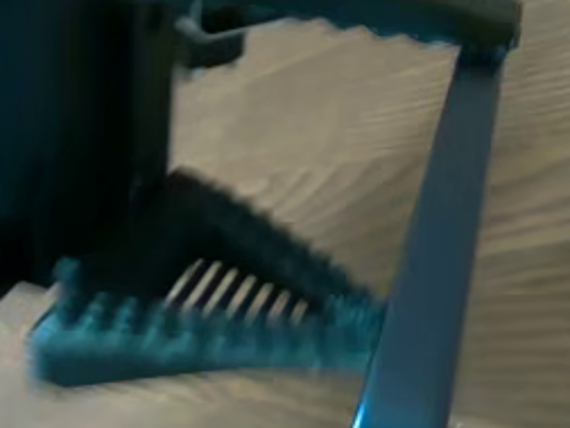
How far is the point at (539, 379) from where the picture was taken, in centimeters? Estimated at 25.1 cm.
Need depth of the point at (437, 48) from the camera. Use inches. About 15.3 in.
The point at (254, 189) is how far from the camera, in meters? It's roughly 0.482 m from the lens.
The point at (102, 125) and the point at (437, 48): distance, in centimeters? Close to 25.4 cm.
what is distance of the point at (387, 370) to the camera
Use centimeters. I'd estimate 7.3 cm.
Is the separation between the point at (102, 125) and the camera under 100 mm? No
